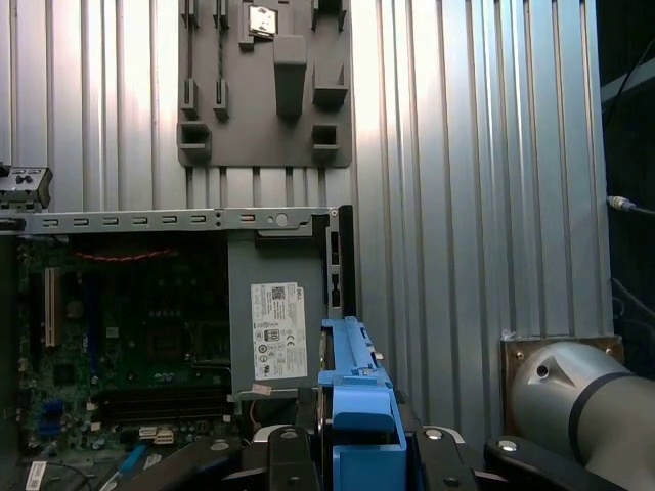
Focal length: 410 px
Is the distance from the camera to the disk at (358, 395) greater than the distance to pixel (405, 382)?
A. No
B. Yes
A
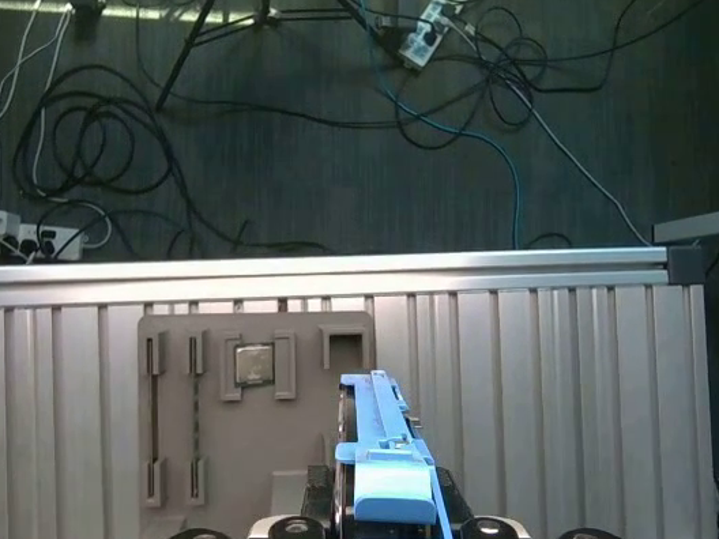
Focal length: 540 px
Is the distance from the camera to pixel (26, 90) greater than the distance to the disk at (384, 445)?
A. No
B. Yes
B
